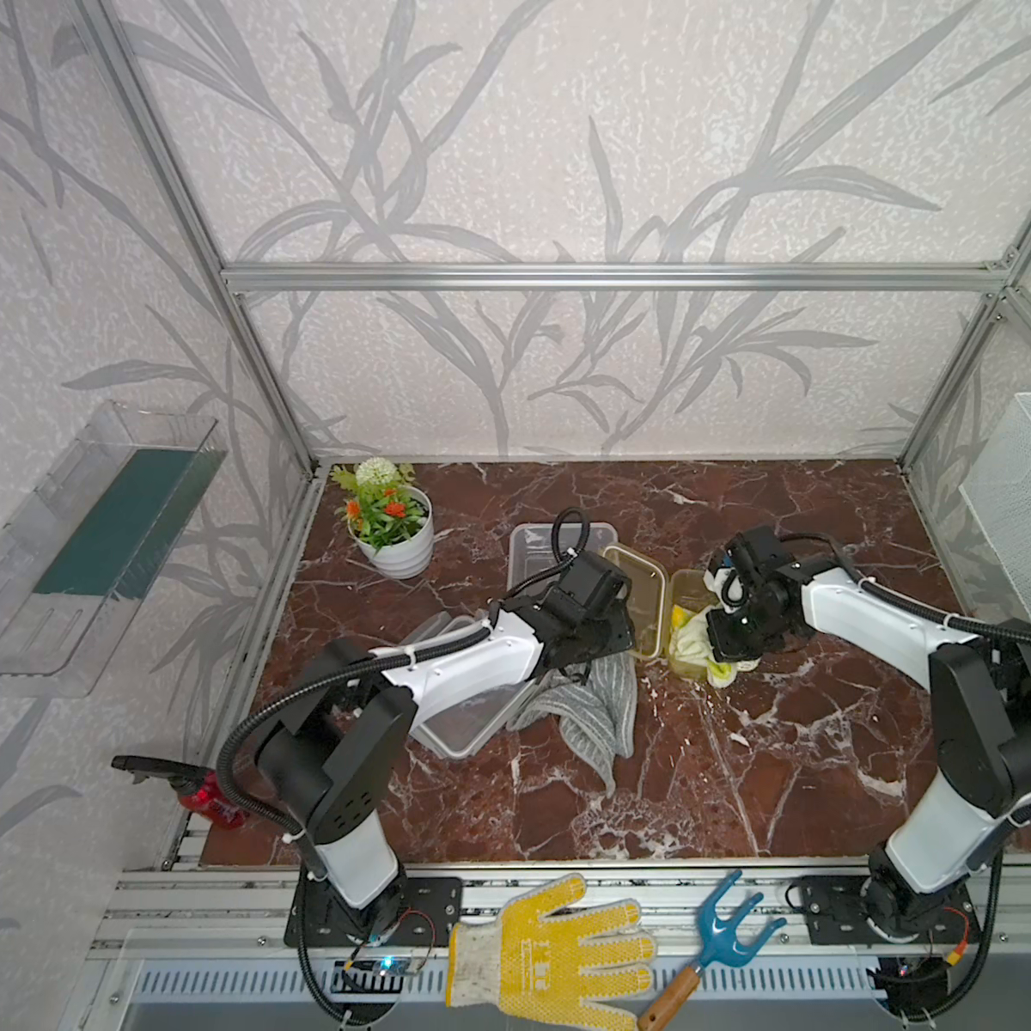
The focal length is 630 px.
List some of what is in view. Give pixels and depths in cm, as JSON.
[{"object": "yellow work glove", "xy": [541, 972], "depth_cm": 70.9}, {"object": "white flower pot", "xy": [411, 557], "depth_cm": 101.4}, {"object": "green artificial plant with flowers", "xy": [382, 503], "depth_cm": 94.5}, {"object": "red black spray bottle", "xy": [196, 786], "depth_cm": 72.8}]
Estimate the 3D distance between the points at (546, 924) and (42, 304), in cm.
88.3
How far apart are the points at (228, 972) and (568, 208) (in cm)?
104.6
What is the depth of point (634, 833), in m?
0.813
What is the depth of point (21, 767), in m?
0.650
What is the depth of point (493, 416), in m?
1.196
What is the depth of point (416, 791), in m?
0.847
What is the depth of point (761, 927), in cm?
74.6
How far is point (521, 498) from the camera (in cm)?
118.3
